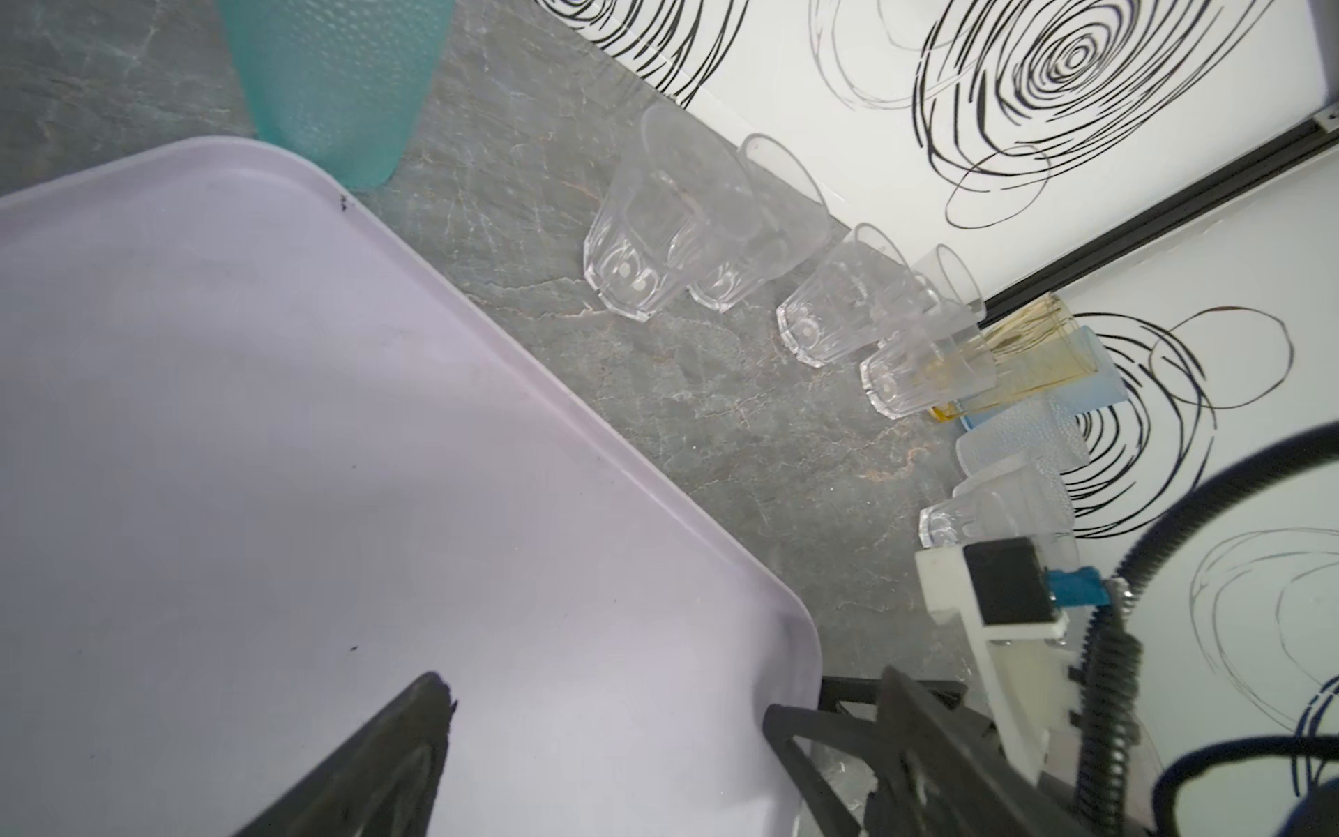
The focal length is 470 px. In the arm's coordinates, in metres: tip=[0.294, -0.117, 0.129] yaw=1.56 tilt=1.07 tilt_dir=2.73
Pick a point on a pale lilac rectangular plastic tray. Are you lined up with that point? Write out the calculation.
Pale lilac rectangular plastic tray: at (318, 501)
Spot straight below the gripper: (479, 691)
Offset right in the picture ≈ -0.070 m
Offset up in the picture ≈ 0.060 m
Picture right, in the arm's axes = (cos(yaw), sin(yaw)) = (cos(1.56), sin(1.56)) = (0.011, 1.000)
Picture up, in the arm's axes = (-sin(yaw), cos(yaw)) = (-1.000, 0.011)
Move = offset right · picture right + offset up · picture up = -0.070 · (0.011, 1.000) + 0.060 · (-1.000, 0.011) = (-0.061, -0.069) m
Target = tip + move = (0.294, -0.117) + (-0.061, -0.069) = (0.233, -0.186) m
Distance to move = √((-0.061)² + (-0.069)²) = 0.092 m
Lined up (within 0.02 m)? 0.092 ≥ 0.02, so no
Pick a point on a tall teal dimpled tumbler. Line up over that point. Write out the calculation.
Tall teal dimpled tumbler: at (332, 62)
Spot straight below the gripper: (479, 691)
Offset right in the picture ≈ -0.105 m
Offset up in the picture ≈ 0.195 m
Picture right, in the arm's axes = (cos(yaw), sin(yaw)) = (cos(1.56), sin(1.56)) = (0.011, 1.000)
Picture up, in the arm's axes = (-sin(yaw), cos(yaw)) = (-1.000, 0.011)
Move = offset right · picture right + offset up · picture up = -0.105 · (0.011, 1.000) + 0.195 · (-1.000, 0.011) = (-0.196, -0.103) m
Target = tip + move = (0.294, -0.117) + (-0.196, -0.103) = (0.098, -0.220) m
Distance to move = √((-0.196)² + (-0.103)²) = 0.221 m
Lined up to begin with (within 0.02 m)? 0.221 ≥ 0.02, so no
